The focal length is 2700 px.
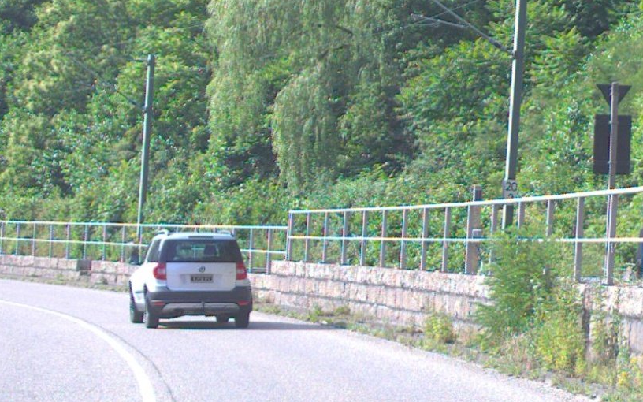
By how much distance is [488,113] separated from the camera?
79.7 metres

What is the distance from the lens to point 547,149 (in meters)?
75.9

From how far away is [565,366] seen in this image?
93.9 feet

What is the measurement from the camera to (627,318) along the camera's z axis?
28.5 meters

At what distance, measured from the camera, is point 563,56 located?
77.9 meters

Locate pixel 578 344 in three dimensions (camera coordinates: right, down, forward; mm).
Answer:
(2697, 1498, 28259)

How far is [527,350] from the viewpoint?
3091 centimetres

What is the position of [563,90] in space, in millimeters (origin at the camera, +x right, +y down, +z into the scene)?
(6961, -3165, 77476)

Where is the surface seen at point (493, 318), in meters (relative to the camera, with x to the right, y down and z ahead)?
(2.12, 1.44, 33.23)

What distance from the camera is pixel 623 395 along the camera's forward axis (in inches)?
971

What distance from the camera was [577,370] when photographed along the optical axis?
28109 millimetres

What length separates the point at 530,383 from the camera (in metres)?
27.5
